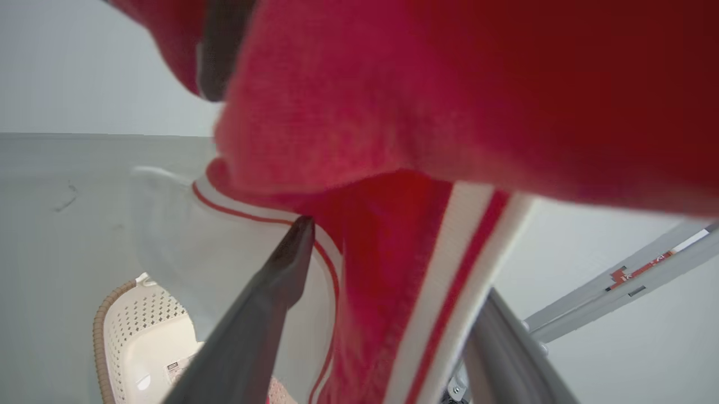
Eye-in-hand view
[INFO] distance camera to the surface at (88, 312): 456 mm
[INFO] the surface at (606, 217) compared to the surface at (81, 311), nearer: The surface at (81, 311)
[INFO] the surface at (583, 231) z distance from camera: 606 mm
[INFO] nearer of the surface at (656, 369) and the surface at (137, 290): The surface at (137, 290)
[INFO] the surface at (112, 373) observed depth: 373 mm
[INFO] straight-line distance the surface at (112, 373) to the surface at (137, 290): 118 mm
